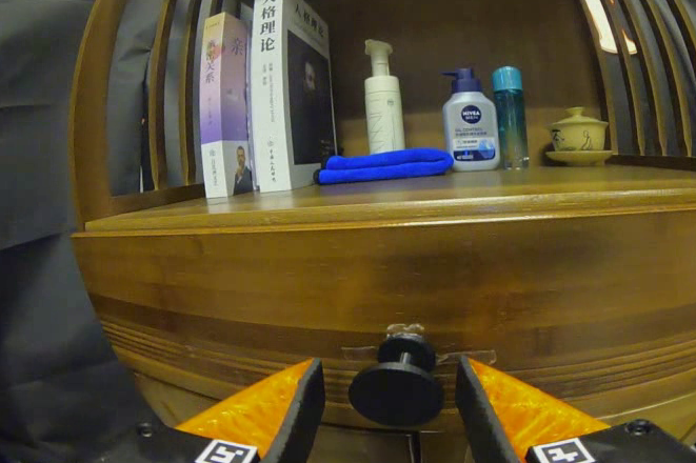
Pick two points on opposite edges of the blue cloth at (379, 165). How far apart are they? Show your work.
Physical span ≈ 13.6 cm
Edges: (319, 171), (452, 160)
Apparent span = √((452 − 319)² + (171 − 160)²) = 133 px
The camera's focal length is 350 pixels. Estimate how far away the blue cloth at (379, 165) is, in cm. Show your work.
Depth = focal length × physical span ÷ apparent span = 350 × 13.6 ÷ 133 = 35.8 cm
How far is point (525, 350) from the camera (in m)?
0.160
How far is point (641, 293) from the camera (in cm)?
14.4
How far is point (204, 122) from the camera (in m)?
0.307
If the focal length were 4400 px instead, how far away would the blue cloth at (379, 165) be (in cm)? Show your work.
Depth = focal length × physical span ÷ apparent span = 4400 × 13.6 ÷ 133 = 449.9 cm
